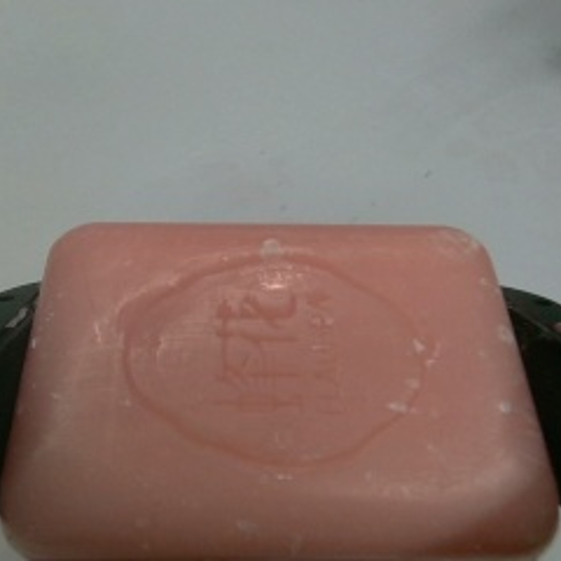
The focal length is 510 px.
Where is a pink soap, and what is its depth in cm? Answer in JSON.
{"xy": [276, 412], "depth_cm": 6.8}
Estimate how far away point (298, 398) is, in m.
0.07
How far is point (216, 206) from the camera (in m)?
0.17
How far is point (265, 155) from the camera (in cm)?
17.9
